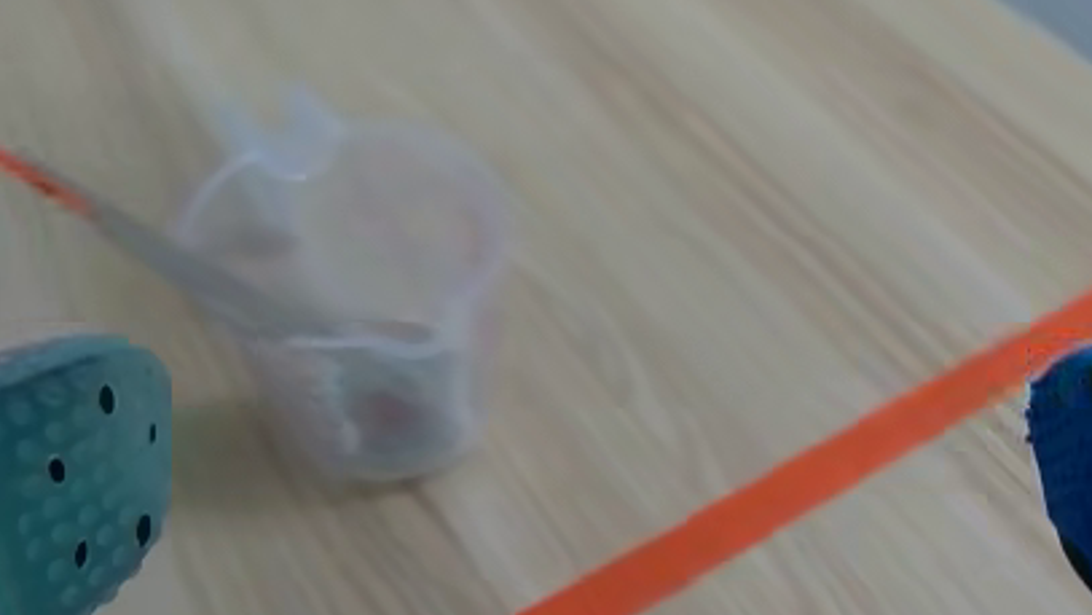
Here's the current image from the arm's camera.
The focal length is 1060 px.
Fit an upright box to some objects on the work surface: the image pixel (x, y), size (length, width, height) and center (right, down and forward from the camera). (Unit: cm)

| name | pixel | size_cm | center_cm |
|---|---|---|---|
| clear plastic measuring cup | [390, 237] | [21.0, 8.6, 8.5] | [-8.5, -3.5, 38.9] |

